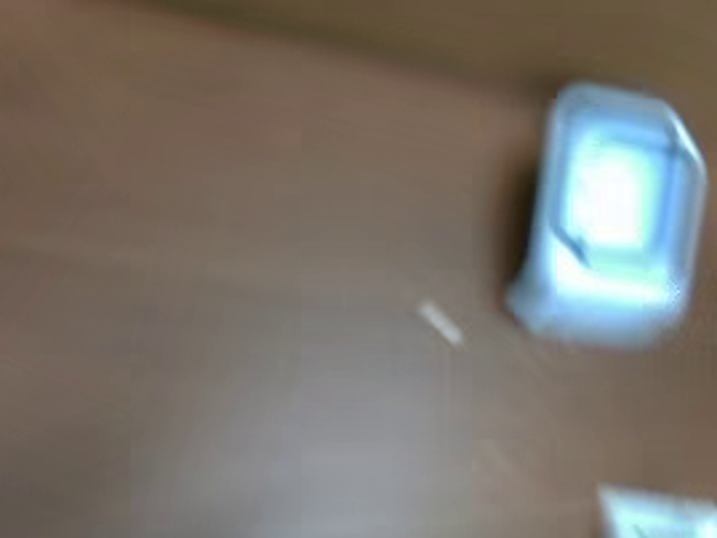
The 3D distance between the point at 433,51 and the point at 38,57 comes to 235 mm.
The distance from the camera to the point at 377,169 is 560 mm.
From the viewpoint of this photo, the point at 267,75 is 564 mm away.
